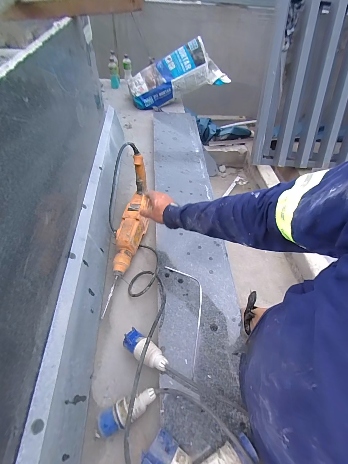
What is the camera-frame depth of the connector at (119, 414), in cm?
46.0
